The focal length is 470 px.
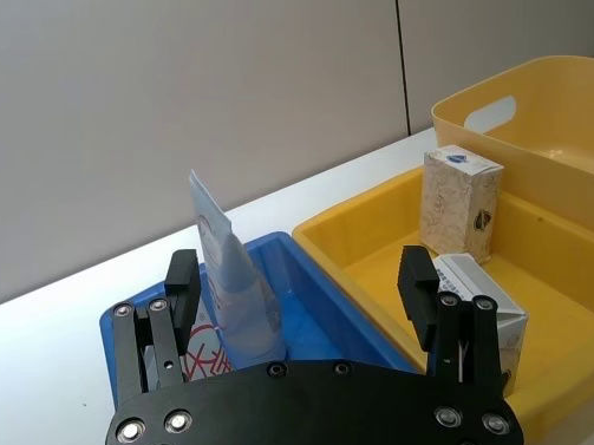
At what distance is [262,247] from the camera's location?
41.6cm

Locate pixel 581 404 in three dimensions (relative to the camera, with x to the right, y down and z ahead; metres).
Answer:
(0.197, 0.126, 0.329)

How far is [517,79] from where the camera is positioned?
526 mm

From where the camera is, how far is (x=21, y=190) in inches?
19.13

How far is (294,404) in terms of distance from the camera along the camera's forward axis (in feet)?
0.390

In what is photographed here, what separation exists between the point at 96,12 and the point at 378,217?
34.6cm

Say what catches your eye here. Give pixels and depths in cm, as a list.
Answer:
- plain tube (229, 285): 28.5 cm

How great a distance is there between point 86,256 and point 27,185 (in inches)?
4.36

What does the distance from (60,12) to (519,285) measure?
49.4 centimetres

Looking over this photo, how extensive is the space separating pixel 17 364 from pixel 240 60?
1.299 ft

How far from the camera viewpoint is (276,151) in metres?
0.614

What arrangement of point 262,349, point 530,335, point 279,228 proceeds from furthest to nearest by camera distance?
1. point 279,228
2. point 530,335
3. point 262,349

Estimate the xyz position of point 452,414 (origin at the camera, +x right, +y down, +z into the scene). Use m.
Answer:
(0.038, 0.048, 0.117)

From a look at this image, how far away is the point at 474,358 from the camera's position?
14.5 centimetres

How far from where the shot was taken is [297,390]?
0.122 meters

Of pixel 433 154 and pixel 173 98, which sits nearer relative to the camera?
pixel 433 154

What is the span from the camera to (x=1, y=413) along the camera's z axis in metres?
0.396
